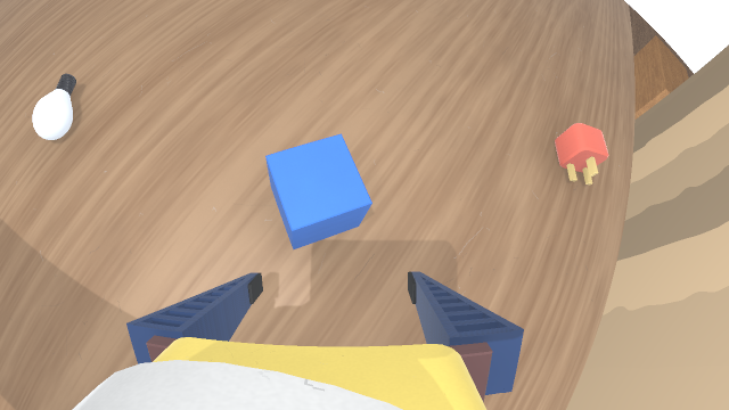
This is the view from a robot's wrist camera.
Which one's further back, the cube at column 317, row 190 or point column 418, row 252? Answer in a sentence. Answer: When the cube at column 317, row 190 and point column 418, row 252 are compared by camera distance, the farther is point column 418, row 252.
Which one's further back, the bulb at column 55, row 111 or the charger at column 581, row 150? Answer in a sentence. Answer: When the bulb at column 55, row 111 and the charger at column 581, row 150 are compared by camera distance, the farther is the charger.
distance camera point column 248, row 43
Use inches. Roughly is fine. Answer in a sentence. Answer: Point column 248, row 43 lies at roughly 10 in from the camera.
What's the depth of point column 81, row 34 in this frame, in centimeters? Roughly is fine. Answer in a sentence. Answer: From where the picture was taken, point column 81, row 34 is about 23 cm away.
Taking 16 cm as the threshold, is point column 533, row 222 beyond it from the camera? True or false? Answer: true
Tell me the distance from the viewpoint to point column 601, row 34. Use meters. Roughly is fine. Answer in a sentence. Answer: From the lens, point column 601, row 34 is about 0.41 m away.
